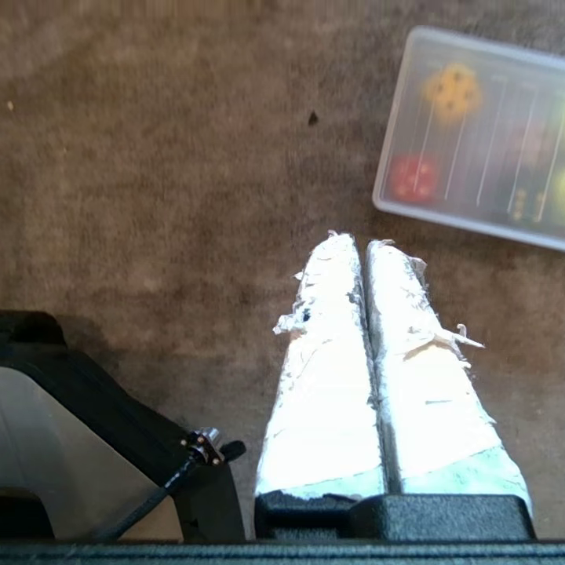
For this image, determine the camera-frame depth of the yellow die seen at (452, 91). 51.9 cm
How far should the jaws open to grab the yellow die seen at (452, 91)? 5.3 cm
